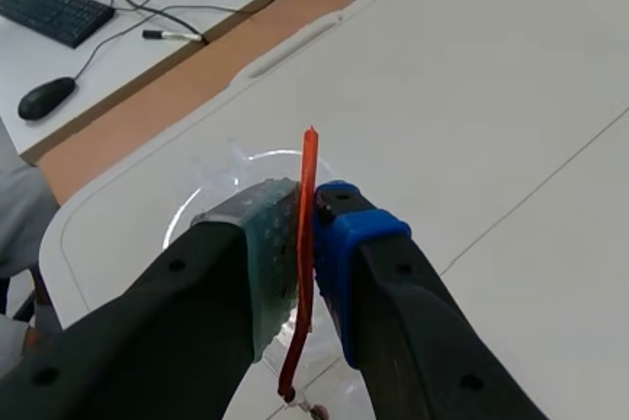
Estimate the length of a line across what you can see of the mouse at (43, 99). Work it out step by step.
Physical size: about 10.6 cm
Edges: (20, 117), (72, 78)
Apparent size = sqrt((72 - 20)^2 + (117 - 78)^2) = 65 px
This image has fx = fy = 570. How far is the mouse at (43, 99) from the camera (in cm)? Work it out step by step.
Distance = focal length * physical size / apparent size = 570 * 10.6 / 65 = 93.0 cm
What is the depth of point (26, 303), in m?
1.44
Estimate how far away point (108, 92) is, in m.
0.95
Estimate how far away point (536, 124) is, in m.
0.38
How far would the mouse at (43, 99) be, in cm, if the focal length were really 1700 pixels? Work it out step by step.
Distance = focal length * physical size / apparent size = 1700 * 10.6 / 65 = 277.2 cm
